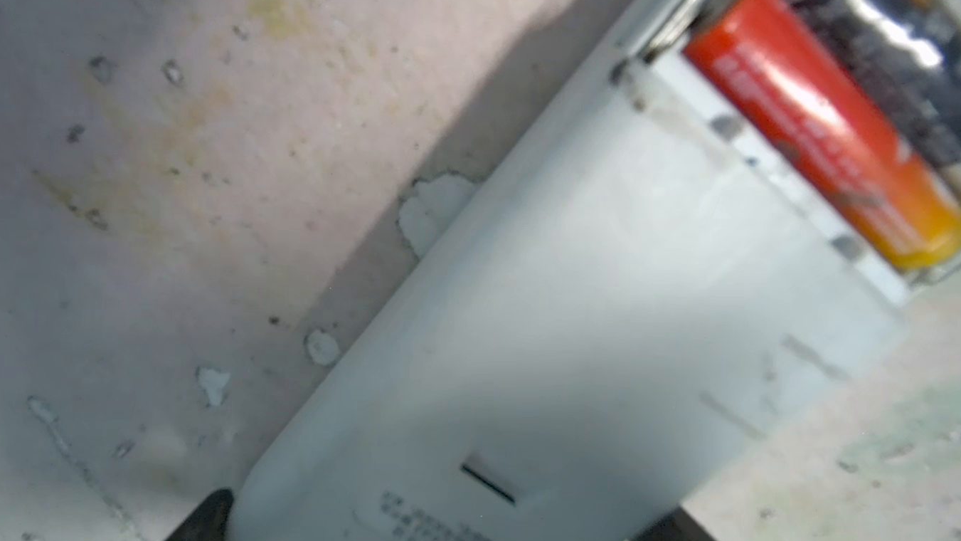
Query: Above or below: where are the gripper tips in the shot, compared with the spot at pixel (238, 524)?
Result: above
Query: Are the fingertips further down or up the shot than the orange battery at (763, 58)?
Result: down
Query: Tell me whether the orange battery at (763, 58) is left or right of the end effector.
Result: right
